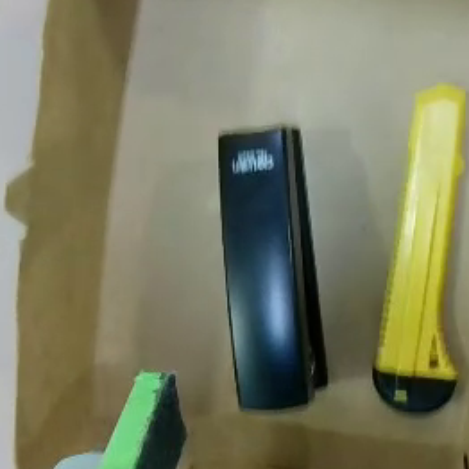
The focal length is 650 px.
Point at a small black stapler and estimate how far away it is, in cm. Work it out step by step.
Position in the image: (267, 274)
Opposite edges: (254, 131), (285, 409)
Apparent span = sqrt((285 - 254)^2 + (409 - 131)^2) = 280 px
Physical span: about 10.8 cm
Distance = focal length * physical span / apparent span = 650 * 10.8 / 280 = 25.1 cm
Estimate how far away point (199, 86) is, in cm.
28.7
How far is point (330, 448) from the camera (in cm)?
28.6
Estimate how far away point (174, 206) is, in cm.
29.0
